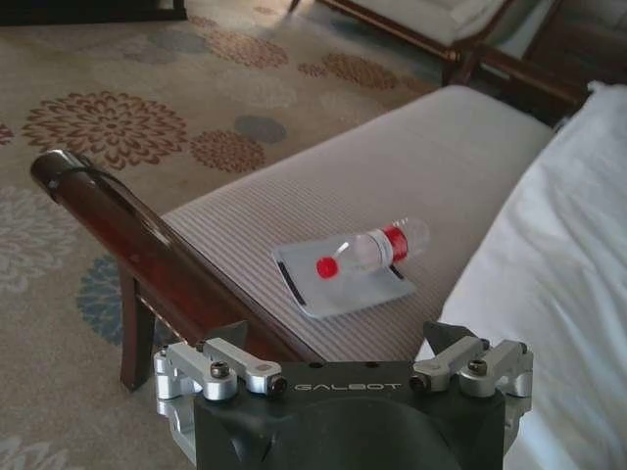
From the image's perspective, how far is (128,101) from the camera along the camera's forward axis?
1.656 m

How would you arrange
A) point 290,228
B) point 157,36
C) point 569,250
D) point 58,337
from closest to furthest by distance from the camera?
1. point 569,250
2. point 290,228
3. point 58,337
4. point 157,36

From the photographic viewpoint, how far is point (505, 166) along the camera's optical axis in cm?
105.2

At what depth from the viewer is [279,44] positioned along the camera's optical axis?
8.622ft

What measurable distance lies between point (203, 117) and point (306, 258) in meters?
1.336

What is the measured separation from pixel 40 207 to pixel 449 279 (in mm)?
1177

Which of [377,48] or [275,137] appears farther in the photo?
[377,48]

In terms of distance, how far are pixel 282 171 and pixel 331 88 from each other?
1.702 metres

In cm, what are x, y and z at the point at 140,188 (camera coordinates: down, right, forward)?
(-17.3, -58.5, 128.4)

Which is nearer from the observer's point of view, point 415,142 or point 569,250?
point 569,250

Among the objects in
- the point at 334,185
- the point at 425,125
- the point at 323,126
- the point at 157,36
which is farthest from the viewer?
the point at 157,36

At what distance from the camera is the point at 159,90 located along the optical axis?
1.781 m

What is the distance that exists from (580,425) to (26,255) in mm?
1226

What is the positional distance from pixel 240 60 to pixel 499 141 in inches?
65.63

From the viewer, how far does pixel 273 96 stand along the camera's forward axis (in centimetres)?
203.1

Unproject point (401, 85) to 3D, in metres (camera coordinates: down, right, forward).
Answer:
(-1.060, 0.583, 2.641)

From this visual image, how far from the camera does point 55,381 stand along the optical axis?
82.8 centimetres

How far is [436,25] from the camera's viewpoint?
268.4cm

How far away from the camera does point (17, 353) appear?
84.9cm

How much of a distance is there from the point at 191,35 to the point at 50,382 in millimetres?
2188

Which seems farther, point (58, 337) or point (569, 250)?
point (58, 337)

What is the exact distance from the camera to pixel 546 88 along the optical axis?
1427 mm

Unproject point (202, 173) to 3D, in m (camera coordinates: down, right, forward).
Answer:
(-0.245, -0.418, 1.421)
